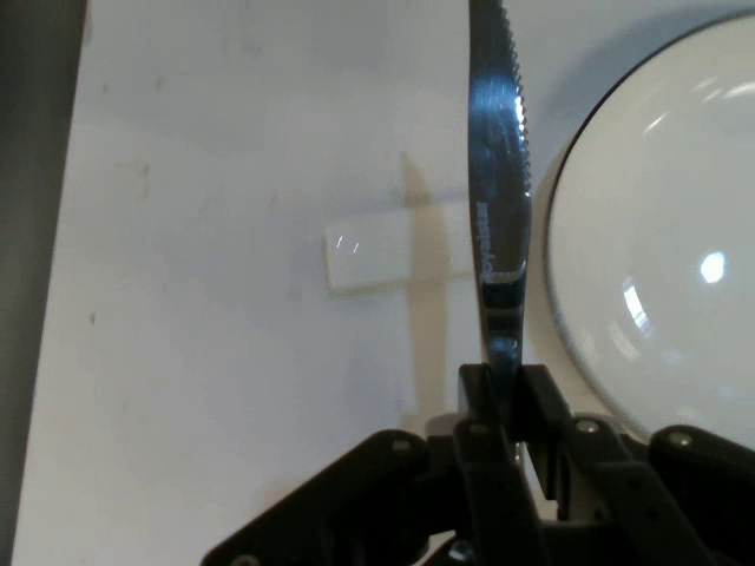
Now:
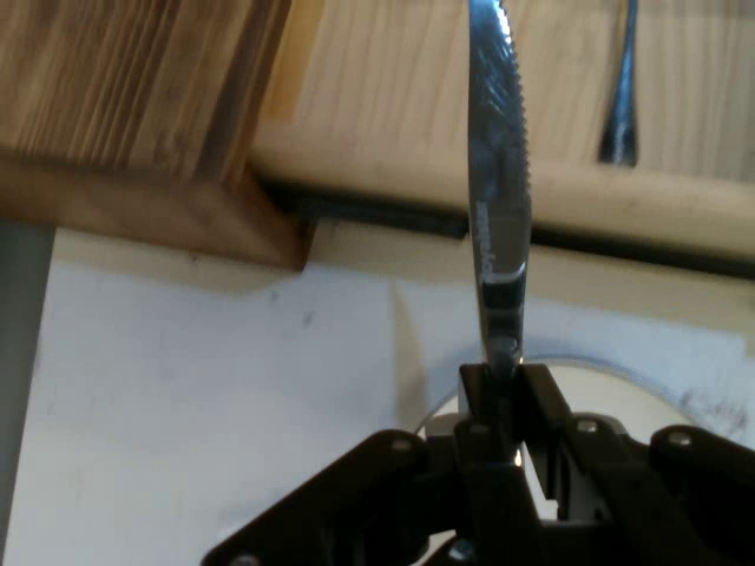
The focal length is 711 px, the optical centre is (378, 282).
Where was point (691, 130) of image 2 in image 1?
out of view
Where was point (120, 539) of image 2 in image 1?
[200, 244]
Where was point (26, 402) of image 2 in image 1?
[80, 85]
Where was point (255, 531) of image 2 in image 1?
on the gripper
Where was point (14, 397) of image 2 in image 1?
[65, 80]
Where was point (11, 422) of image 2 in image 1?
[62, 108]
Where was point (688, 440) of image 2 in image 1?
on the gripper
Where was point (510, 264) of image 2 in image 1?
moved
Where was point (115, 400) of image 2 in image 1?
[189, 85]
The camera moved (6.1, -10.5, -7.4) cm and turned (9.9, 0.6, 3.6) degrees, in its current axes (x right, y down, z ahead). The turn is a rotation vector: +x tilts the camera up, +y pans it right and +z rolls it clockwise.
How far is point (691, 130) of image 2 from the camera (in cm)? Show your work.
In image 1: out of view, so can't triangulate
Depth by eye ≈ 41.0 cm
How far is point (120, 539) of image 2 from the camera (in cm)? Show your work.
In image 1: (200, 244)
Lens distortion: small
Without the rotation = (200, 244) rotated by (-9.9, -0.6, -3.6) degrees = (193, 379)
Shift in y = 379 - 539 = -160 px
Pixels from centre = 379 - 282 = 97 px
Depth = (focal length * move down - pixels from centre * move ahead) / shift = (711 * (-10.5) - 97 * (-7.4)) / (-160) = (-7465.5 - (-717.8)) / (-160) = -6747.7 / (-160) = 42.2 cm
